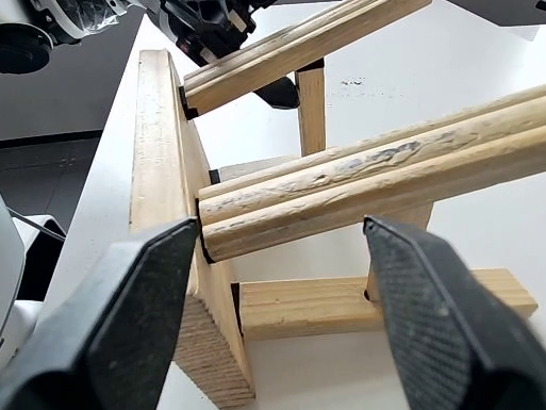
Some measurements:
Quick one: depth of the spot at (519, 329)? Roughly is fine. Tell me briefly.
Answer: 2 inches or so.
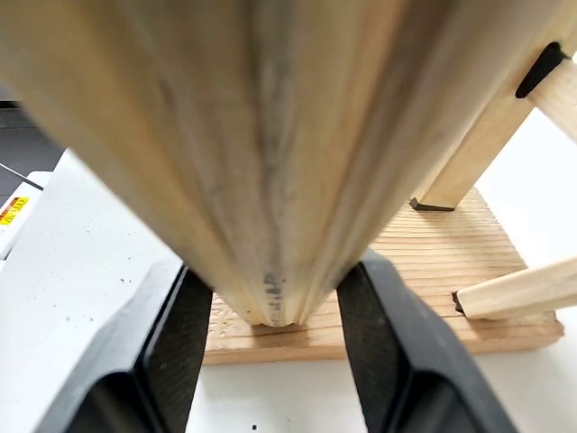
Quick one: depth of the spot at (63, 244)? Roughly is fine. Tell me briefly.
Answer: 8 inches or so.
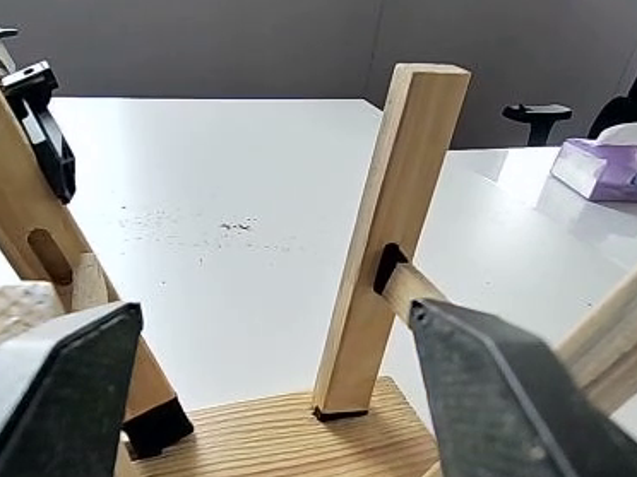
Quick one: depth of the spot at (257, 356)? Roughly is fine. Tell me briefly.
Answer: 15 inches or so.
